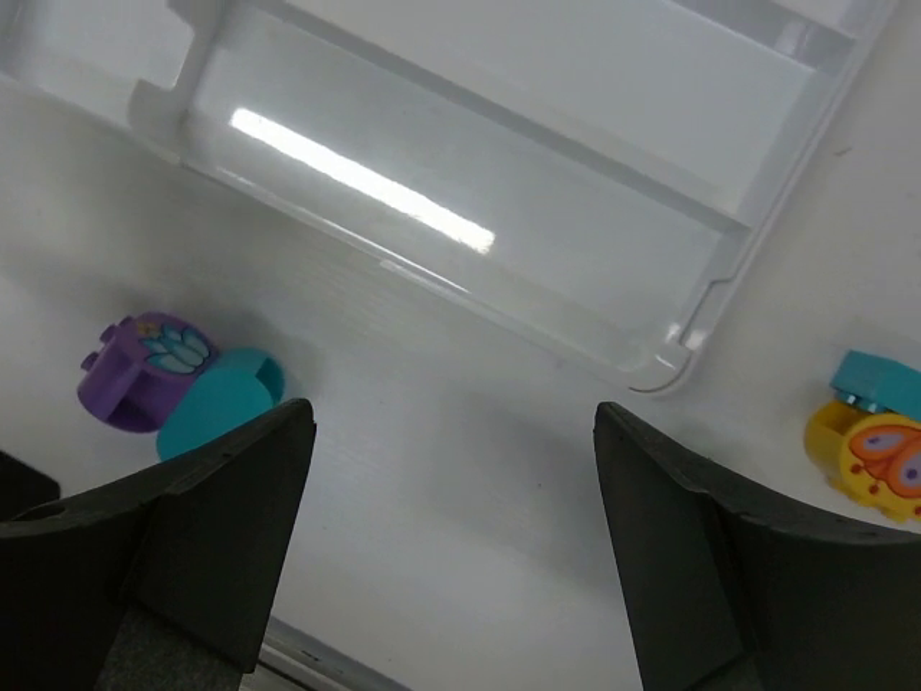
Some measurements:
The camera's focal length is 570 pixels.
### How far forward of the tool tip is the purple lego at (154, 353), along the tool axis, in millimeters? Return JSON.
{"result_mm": 72}

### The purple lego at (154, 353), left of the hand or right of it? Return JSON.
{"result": "left"}

